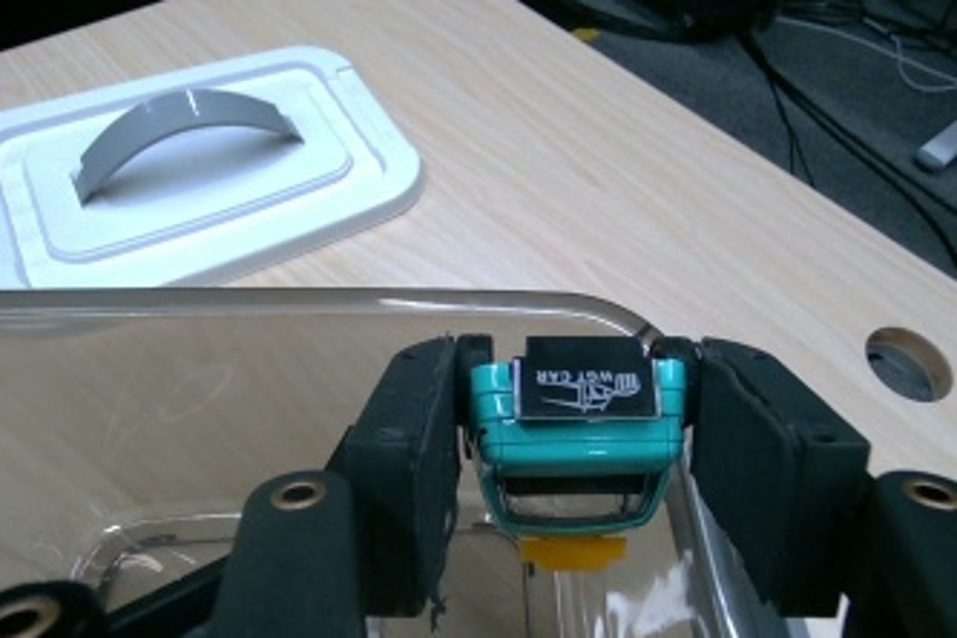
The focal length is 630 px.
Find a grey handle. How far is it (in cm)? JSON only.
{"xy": [193, 107], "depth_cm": 33.1}
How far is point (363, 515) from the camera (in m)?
0.072
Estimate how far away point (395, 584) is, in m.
0.075
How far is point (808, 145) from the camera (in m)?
1.483
